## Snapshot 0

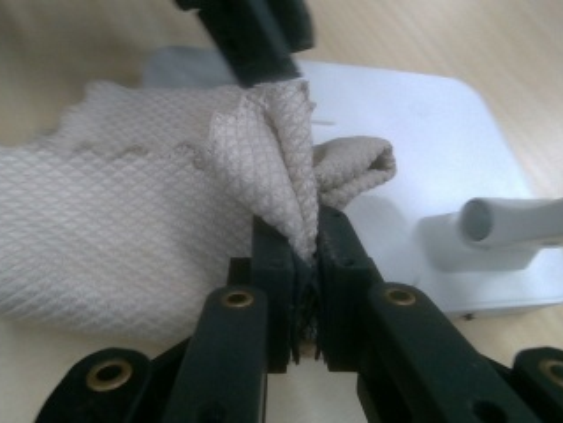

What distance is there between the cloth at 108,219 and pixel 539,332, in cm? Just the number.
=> 17.7
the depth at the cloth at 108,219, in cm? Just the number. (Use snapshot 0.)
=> 10.4
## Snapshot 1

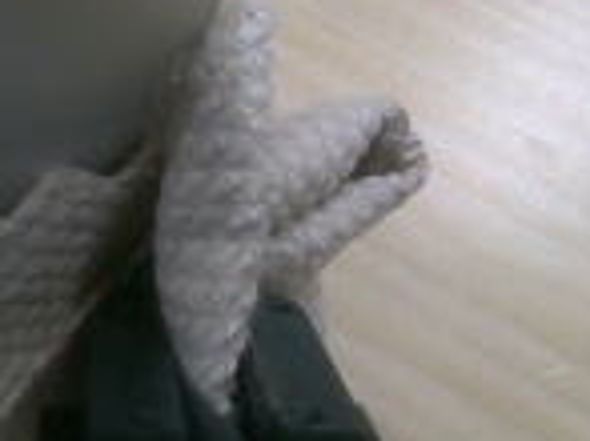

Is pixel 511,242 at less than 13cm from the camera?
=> no
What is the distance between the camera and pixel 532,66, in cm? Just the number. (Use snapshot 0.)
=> 26.1
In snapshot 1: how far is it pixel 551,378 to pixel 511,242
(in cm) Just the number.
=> 2.9
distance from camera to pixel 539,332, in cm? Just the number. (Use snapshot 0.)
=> 16.7
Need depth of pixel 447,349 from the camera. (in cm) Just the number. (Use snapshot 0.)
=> 5.7
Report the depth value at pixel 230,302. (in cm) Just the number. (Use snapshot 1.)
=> 9.0
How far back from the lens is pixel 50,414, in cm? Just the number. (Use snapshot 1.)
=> 8.4
